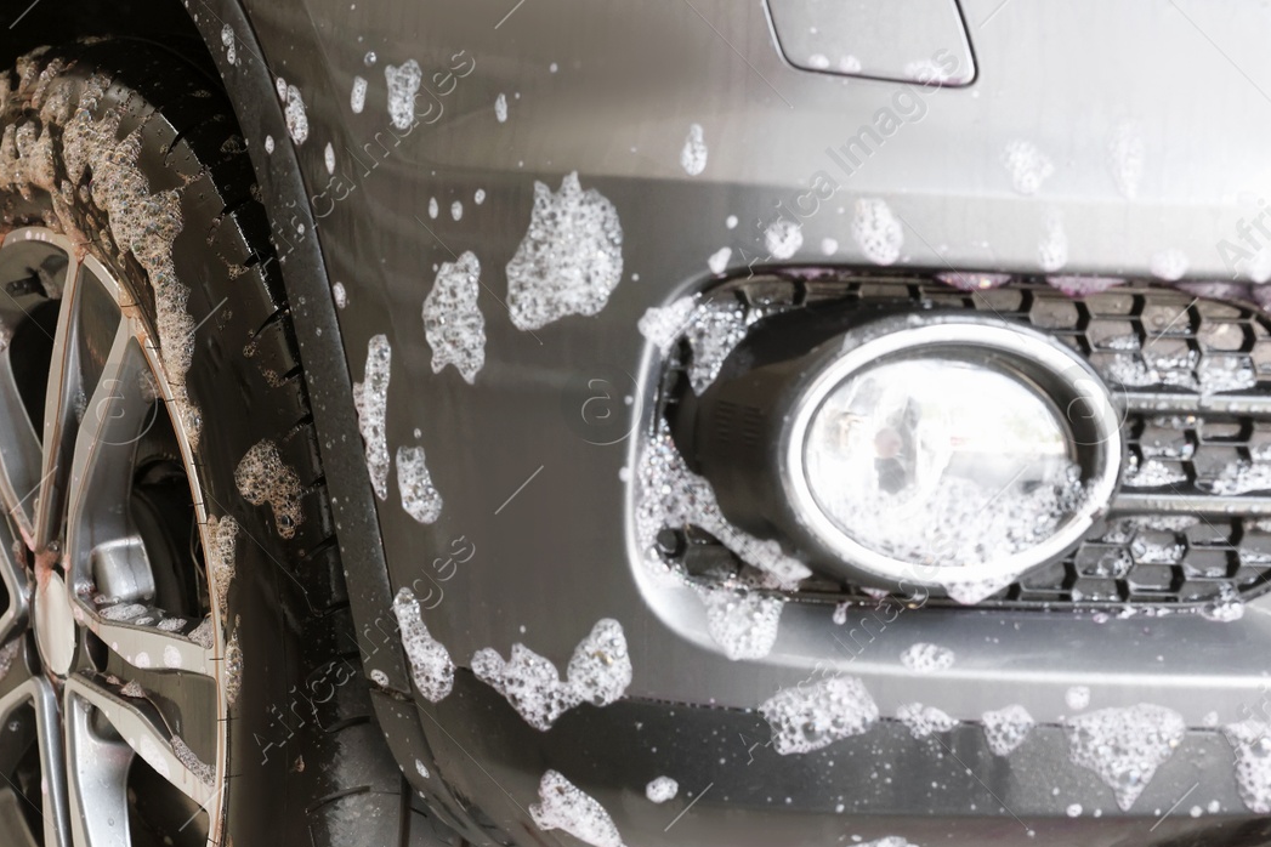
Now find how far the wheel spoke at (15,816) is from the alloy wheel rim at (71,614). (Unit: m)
0.20
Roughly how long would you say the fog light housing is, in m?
0.20
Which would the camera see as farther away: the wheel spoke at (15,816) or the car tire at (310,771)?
wheel spoke
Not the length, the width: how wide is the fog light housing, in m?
0.12
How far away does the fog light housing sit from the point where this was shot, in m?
1.34
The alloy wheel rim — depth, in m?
1.71
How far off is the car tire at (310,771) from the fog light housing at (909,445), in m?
0.36
